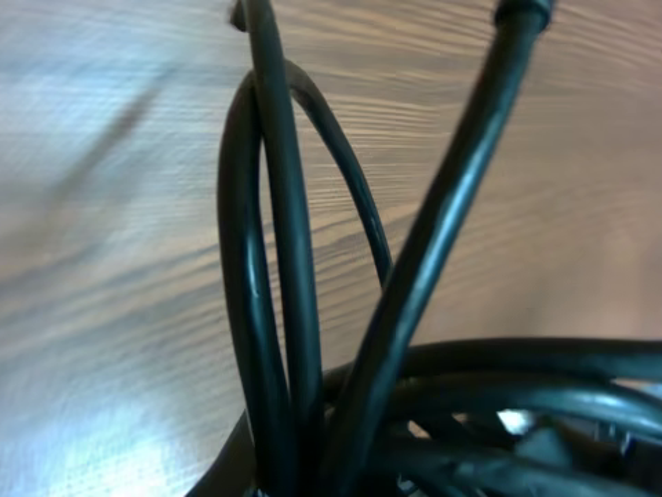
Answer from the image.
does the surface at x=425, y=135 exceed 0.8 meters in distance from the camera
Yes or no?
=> No.
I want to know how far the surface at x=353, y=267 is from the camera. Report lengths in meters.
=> 0.315 meters.
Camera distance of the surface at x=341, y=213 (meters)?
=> 0.305 meters.
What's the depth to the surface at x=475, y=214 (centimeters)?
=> 37.8 centimeters.
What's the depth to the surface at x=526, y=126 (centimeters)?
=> 40.3 centimeters.
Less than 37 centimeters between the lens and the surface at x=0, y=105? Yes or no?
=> Yes.
